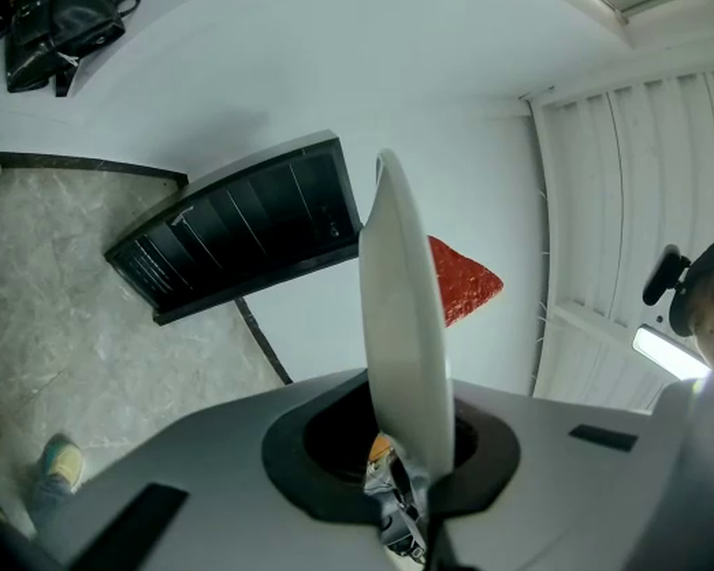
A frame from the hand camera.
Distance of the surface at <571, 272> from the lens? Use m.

1.47 meters.

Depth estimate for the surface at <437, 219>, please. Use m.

1.44 meters.

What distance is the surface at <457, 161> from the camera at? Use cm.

126 centimeters.

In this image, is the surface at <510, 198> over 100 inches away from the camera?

No.

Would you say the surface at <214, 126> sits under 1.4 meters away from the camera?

Yes.

